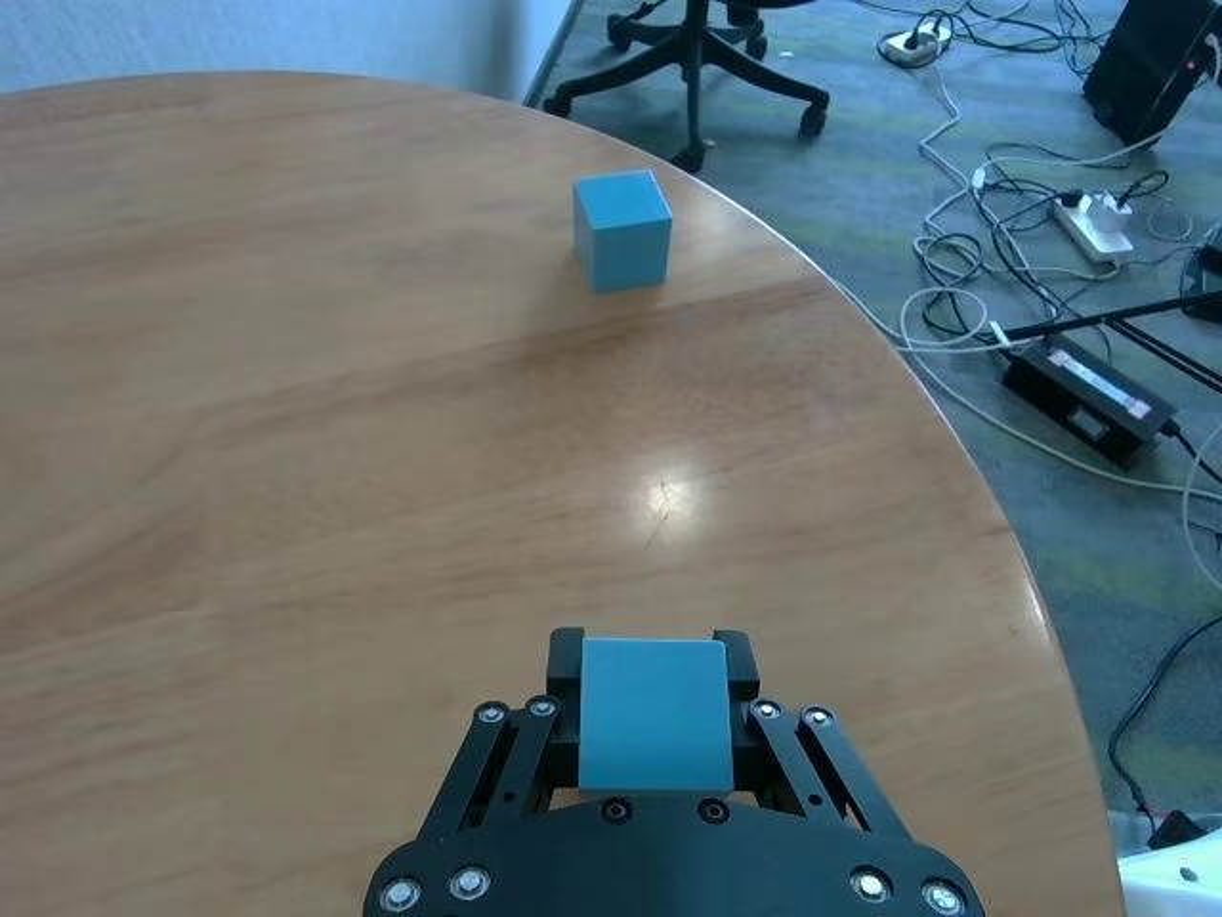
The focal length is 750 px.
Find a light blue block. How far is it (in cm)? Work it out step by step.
Position in the image: (621, 211)
Endpoints: (616, 175), (629, 287)
Span in the image = √((629 − 616)² + (287 − 175)²) = 113 px
Real span ≈ 4.1 cm
Depth = focal length × real span ÷ span in the image = 750 × 4.1 ÷ 113 = 27.2 cm
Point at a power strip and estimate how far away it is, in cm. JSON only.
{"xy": [1093, 220], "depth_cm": 147.7}
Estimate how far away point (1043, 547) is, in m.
1.075
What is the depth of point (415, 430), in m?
0.248
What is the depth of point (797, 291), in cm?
29.0
